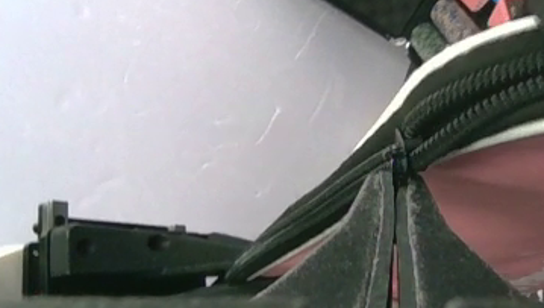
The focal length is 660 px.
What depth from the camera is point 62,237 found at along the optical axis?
327 millimetres

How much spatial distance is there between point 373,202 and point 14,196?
79.4 centimetres

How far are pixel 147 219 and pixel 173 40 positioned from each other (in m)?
0.232

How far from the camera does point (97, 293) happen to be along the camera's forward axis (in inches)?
13.43

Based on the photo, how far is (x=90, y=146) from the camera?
0.865 meters

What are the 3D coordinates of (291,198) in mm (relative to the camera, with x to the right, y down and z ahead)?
(31, 61, 950)

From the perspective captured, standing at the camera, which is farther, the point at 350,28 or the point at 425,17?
the point at 350,28

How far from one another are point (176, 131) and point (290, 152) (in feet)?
0.518

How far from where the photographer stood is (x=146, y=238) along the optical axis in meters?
0.343

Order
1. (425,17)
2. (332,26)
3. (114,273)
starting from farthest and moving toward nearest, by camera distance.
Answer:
(332,26), (425,17), (114,273)

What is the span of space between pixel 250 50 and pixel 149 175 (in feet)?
0.685

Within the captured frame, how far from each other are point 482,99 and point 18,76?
782 mm

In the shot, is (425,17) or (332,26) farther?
(332,26)

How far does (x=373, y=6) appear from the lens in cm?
87.0

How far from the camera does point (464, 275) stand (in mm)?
85

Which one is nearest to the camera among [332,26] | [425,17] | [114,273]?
[114,273]

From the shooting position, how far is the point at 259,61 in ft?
3.004

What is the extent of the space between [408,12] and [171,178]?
1.247 ft

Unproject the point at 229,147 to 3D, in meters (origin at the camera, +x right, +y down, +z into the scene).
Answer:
(-0.053, -0.009, 0.916)

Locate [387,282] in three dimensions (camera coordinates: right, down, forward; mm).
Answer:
(15, 17, 86)

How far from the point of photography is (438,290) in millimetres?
79

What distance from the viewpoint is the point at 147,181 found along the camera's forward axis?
889 millimetres
